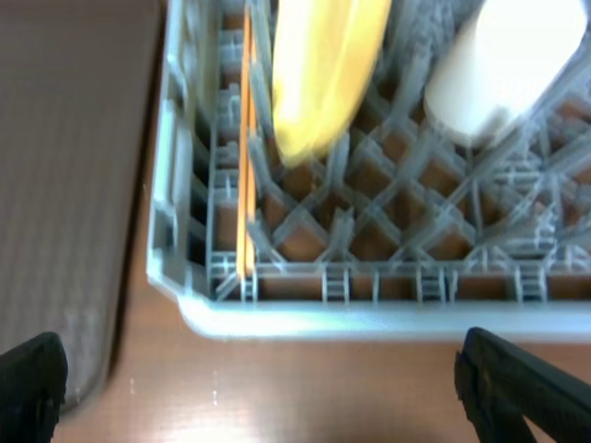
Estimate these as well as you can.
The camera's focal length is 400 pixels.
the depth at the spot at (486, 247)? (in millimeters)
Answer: 297mm
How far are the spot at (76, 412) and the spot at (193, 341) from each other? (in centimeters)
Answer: 10.5cm
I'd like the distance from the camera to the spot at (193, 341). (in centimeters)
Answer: 30.1cm
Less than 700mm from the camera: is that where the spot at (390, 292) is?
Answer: yes
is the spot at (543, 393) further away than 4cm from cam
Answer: yes
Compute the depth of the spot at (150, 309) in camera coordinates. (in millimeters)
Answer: 308mm
